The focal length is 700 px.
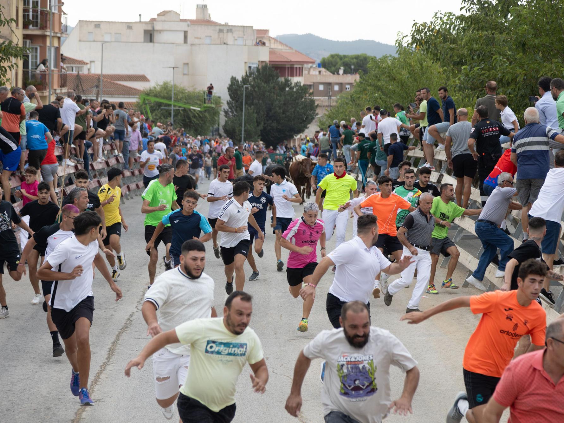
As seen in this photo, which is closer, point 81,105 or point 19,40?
point 81,105

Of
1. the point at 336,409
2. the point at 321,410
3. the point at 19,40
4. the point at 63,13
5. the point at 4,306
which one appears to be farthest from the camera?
the point at 63,13

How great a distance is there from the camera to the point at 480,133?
43.5ft

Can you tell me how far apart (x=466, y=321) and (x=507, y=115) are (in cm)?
488

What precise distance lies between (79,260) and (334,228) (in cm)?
771

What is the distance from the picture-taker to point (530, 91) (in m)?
16.6

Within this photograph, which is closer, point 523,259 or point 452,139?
point 523,259

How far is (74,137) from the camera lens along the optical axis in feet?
64.8

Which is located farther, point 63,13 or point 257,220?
point 63,13

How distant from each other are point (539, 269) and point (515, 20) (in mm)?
13850

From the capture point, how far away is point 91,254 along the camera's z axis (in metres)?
7.58

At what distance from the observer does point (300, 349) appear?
937 centimetres

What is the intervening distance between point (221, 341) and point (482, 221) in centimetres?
747

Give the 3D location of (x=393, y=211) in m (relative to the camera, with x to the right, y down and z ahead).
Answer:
(1.90, 0.00, 11.91)

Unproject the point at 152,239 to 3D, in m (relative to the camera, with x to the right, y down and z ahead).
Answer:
(-2.10, 0.45, 11.42)

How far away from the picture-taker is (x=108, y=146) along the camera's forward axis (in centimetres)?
2497

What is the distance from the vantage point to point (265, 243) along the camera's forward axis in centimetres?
1741

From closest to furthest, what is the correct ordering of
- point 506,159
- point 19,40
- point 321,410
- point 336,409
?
point 336,409 → point 321,410 → point 506,159 → point 19,40

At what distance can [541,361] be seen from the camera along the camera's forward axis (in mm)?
4647

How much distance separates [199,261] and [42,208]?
557 cm

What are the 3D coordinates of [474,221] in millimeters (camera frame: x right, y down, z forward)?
(3992, 207, 14470)

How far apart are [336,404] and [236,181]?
7788 mm

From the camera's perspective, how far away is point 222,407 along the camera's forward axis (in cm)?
534
